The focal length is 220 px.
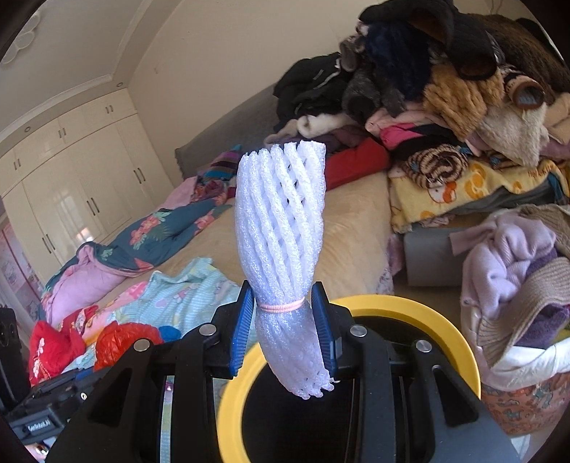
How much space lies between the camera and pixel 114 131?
2.16 m

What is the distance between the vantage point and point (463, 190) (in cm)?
48.8

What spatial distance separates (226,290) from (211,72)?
2.05m

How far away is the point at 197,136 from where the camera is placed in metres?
1.96

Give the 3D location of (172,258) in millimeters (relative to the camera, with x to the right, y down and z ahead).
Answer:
(-511, 121, 911)

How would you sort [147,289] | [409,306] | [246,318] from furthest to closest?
[147,289], [409,306], [246,318]

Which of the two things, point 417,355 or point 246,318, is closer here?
point 417,355

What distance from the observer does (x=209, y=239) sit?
0.90 m

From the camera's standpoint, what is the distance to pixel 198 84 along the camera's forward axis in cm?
172.4

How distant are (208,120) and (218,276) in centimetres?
197.7

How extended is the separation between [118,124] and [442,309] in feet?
12.24

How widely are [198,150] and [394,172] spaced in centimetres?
186.1

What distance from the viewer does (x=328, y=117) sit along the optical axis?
30.36 inches

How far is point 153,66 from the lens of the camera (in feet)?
5.80

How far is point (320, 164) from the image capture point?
3.57 inches

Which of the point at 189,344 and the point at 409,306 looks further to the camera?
the point at 409,306

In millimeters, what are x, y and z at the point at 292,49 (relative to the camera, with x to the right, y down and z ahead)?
(58, -1310, 1194)
